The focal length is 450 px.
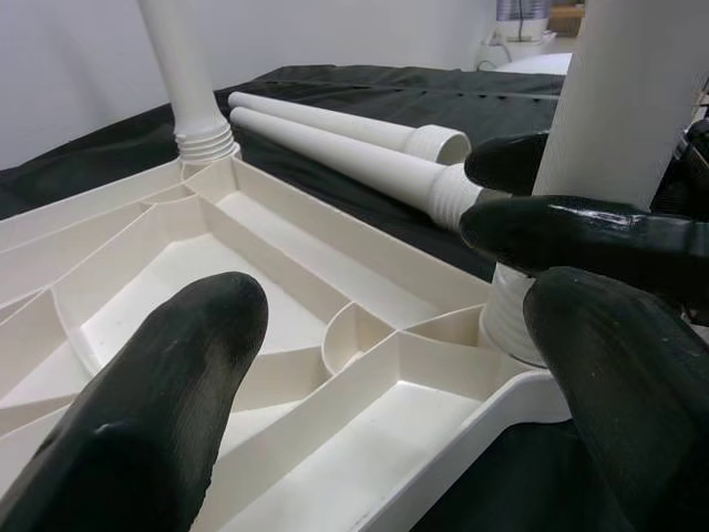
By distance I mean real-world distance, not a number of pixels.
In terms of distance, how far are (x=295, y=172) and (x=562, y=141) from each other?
0.316 metres

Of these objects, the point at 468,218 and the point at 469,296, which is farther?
the point at 469,296

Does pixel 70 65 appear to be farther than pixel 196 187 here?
Yes

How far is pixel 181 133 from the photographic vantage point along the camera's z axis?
389 mm

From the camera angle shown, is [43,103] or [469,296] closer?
[469,296]

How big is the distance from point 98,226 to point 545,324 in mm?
322

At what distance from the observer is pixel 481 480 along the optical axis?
182 mm

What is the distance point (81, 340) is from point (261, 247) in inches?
4.79

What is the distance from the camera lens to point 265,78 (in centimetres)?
72.7

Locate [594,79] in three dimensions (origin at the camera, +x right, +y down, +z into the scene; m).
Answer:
(0.070, -0.055, 0.132)

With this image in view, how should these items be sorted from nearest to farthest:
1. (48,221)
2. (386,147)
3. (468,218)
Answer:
(468,218) → (48,221) → (386,147)

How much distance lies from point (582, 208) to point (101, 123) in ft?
1.920

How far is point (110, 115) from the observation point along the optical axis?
21.82 inches

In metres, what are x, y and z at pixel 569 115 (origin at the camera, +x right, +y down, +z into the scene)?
(0.067, -0.047, 0.141)

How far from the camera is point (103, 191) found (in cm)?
33.6

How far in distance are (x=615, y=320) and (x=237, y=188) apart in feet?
1.212

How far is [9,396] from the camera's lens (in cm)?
22.6

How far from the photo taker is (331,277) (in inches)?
11.41

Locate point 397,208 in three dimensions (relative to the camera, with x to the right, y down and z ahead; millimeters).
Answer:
(31, -45, 363)

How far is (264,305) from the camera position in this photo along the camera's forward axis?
0.325 feet

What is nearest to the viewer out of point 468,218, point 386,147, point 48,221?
point 468,218

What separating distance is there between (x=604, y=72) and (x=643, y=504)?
0.377 feet

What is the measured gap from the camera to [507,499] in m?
0.175
